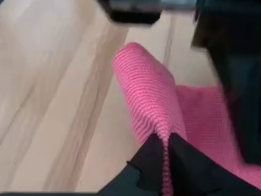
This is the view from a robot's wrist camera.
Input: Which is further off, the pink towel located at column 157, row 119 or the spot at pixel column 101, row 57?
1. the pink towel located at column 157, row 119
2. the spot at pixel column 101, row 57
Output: 2. the spot at pixel column 101, row 57
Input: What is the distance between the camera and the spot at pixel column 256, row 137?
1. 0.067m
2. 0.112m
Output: 2. 0.112m
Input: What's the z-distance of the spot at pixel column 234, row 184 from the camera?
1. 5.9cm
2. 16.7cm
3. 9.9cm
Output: 1. 5.9cm
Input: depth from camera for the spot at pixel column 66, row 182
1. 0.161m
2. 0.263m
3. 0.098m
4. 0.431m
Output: 1. 0.161m
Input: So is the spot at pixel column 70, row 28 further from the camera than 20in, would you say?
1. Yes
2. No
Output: 2. No
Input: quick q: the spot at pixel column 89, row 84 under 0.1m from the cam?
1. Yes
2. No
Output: 2. No
